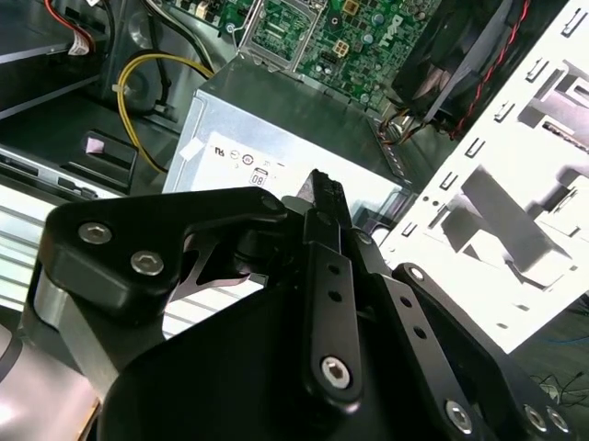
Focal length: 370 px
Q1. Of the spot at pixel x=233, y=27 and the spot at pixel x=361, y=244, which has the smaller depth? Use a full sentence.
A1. Between the spot at pixel x=233, y=27 and the spot at pixel x=361, y=244, the one closer to the camera is the spot at pixel x=361, y=244.

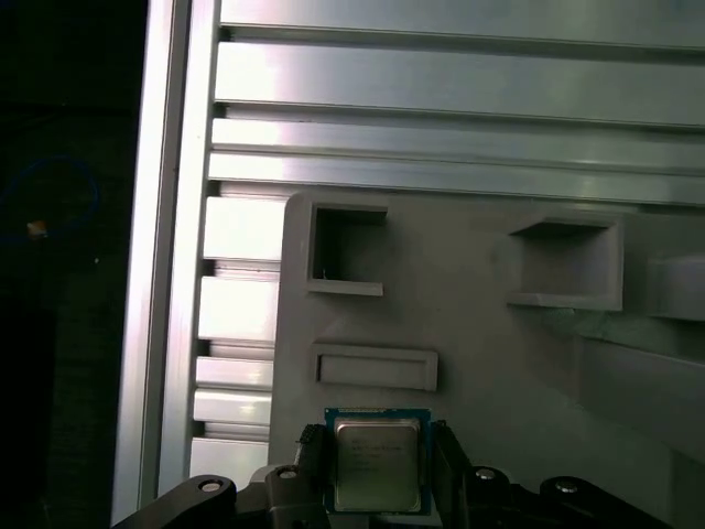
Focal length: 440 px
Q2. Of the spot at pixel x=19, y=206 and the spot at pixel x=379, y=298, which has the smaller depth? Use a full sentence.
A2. Between the spot at pixel x=19, y=206 and the spot at pixel x=379, y=298, the one closer to the camera is the spot at pixel x=379, y=298.

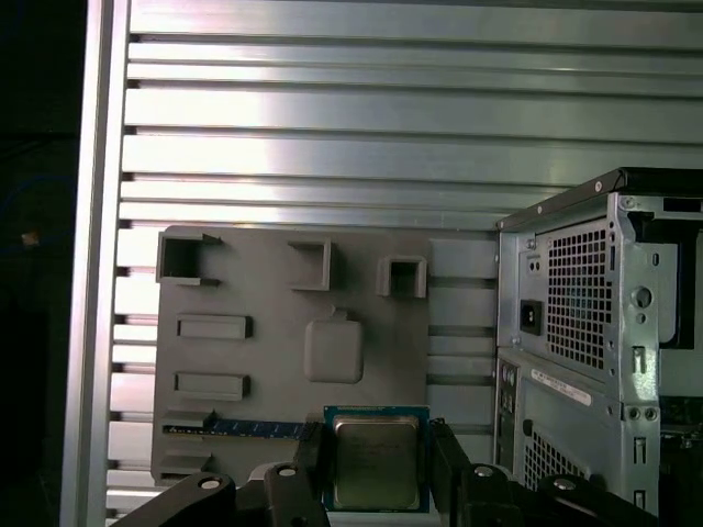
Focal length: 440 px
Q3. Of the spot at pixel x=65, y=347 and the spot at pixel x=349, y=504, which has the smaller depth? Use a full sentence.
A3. Between the spot at pixel x=65, y=347 and the spot at pixel x=349, y=504, the one closer to the camera is the spot at pixel x=349, y=504.

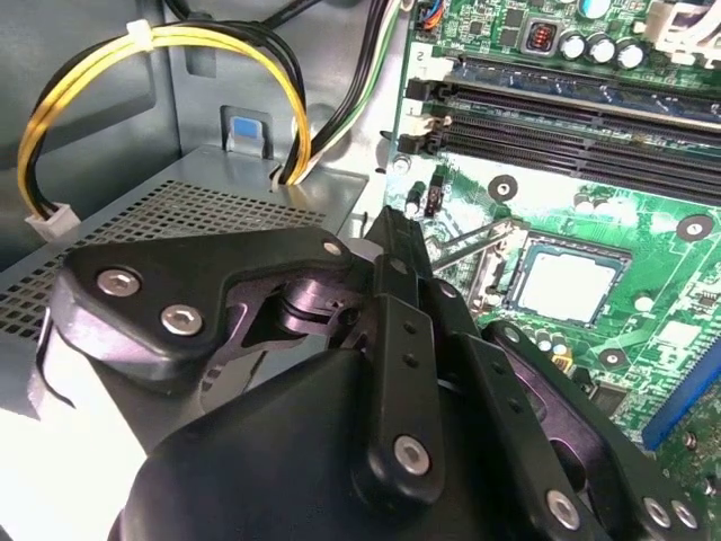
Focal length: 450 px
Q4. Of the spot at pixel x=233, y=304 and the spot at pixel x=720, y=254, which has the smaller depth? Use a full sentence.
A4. Between the spot at pixel x=233, y=304 and the spot at pixel x=720, y=254, the one closer to the camera is the spot at pixel x=233, y=304.

